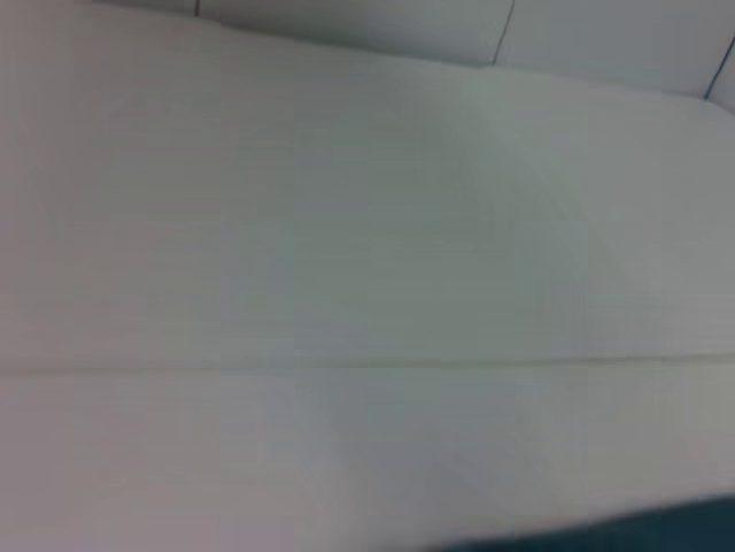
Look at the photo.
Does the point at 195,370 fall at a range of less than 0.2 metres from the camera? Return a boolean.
False
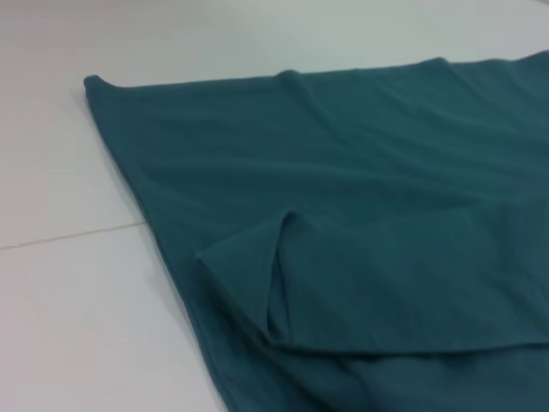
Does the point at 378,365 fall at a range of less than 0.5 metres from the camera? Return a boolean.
True
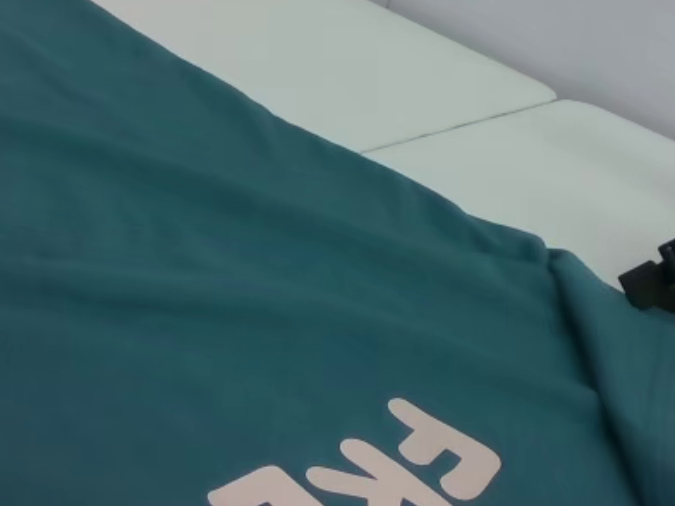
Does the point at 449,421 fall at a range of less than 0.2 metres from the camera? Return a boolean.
False
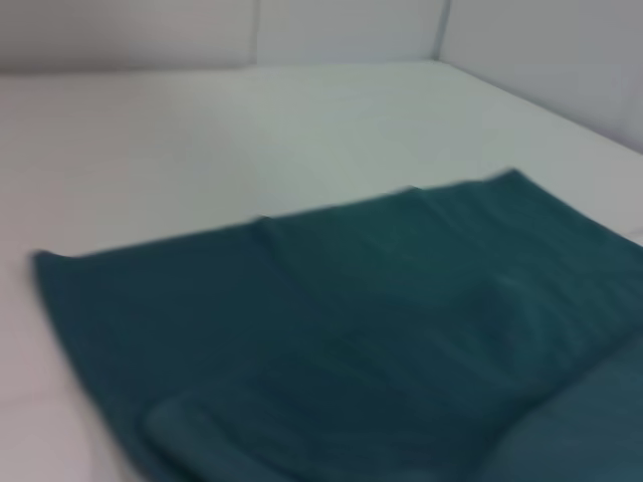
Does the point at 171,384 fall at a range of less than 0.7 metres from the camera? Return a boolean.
True
